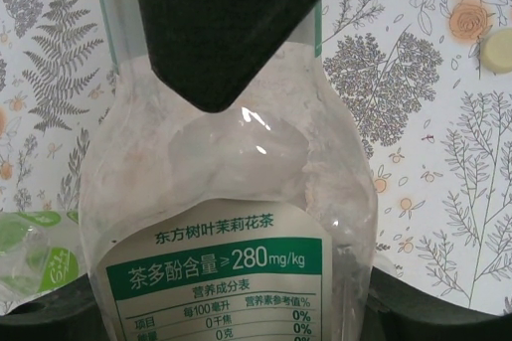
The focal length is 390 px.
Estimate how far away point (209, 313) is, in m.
0.073
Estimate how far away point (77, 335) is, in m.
0.064
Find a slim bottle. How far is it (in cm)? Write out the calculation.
Location: (16, 255)
Opposite edges: (3, 213), (5, 300)
Apparent size = √((5 - 3)² + (300 - 213)²) = 87 px
Actual size ≈ 6.3 cm
Distance from the camera = focal length × actual size / apparent size = 390 × 6.3 / 87 = 28.2 cm
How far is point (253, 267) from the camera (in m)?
0.072
